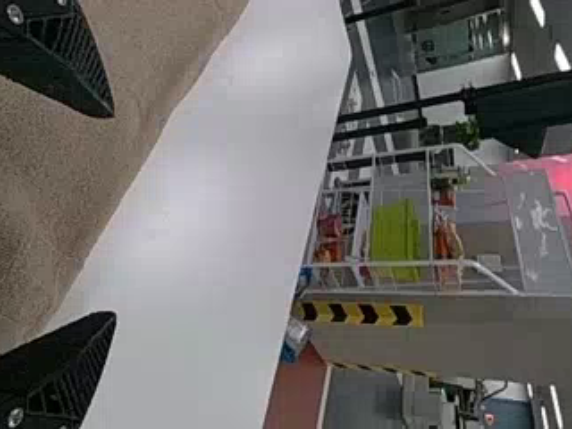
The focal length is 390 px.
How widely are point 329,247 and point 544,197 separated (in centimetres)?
104.1

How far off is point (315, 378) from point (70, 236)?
287.8 cm

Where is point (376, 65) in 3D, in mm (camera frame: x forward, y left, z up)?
(6295, -1447, 2408)

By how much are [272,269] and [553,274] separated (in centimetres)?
160.3

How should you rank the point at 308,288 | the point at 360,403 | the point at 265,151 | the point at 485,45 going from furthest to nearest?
the point at 485,45 > the point at 360,403 > the point at 308,288 > the point at 265,151

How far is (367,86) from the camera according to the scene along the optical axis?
546.6cm

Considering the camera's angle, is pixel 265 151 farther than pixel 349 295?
No

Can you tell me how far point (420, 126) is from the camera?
2.609 metres

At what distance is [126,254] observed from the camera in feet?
1.021

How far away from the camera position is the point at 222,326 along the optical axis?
42.4cm

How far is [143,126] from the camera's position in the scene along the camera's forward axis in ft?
1.029

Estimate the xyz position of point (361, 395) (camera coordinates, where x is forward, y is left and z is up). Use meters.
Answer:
(3.897, -0.753, -1.810)

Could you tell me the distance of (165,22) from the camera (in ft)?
1.193

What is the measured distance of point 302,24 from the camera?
0.751m

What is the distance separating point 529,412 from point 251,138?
14.545m

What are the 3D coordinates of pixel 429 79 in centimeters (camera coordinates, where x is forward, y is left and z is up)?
(1142.5, -417.3, 393.3)

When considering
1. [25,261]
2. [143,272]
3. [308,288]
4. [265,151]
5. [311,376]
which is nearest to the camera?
[25,261]

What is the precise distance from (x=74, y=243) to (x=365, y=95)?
549.8 centimetres

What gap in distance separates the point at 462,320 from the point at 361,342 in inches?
27.45

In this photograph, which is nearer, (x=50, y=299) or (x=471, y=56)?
(x=50, y=299)

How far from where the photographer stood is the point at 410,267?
5.713ft

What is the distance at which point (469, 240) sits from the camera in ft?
7.985

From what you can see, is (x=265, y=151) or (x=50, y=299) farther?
(x=265, y=151)
